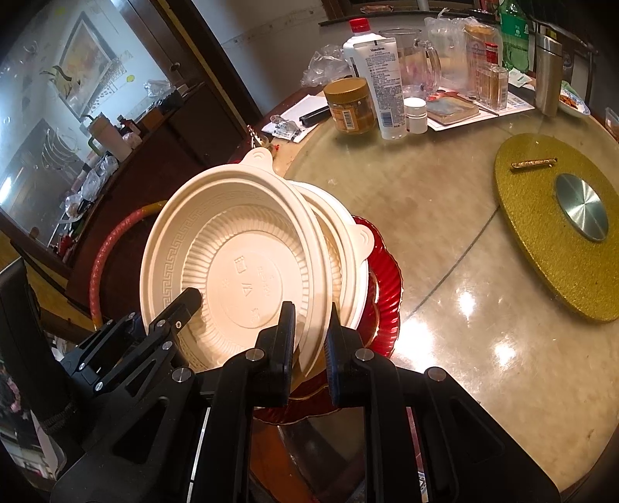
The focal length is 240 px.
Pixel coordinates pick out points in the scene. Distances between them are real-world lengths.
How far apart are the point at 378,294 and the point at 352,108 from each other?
0.276m

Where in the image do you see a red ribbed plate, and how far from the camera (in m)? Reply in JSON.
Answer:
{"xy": [389, 283], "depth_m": 0.171}

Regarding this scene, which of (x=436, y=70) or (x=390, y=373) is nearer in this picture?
(x=390, y=373)

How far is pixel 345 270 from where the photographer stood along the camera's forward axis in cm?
13.5

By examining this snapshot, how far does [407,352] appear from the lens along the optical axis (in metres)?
0.204

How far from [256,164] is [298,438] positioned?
9.87 inches

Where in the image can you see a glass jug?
(420,64)

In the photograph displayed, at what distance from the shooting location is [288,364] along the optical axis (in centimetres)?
8.0

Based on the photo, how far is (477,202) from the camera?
0.247m

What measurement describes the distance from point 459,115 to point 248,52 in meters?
1.617

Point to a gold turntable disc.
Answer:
(542, 240)

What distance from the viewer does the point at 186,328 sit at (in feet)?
0.537

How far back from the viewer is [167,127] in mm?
887

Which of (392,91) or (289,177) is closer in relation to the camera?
(392,91)

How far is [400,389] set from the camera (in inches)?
2.42

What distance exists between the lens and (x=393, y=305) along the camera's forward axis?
163 millimetres

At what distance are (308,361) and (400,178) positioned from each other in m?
0.289

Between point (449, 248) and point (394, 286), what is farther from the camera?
point (449, 248)

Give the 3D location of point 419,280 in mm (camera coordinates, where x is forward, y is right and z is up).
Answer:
(235, 121, -30)

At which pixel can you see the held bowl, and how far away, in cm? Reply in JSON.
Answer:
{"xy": [240, 255], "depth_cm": 17.5}

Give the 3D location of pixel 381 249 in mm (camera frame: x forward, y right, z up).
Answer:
(183, 59, 3)
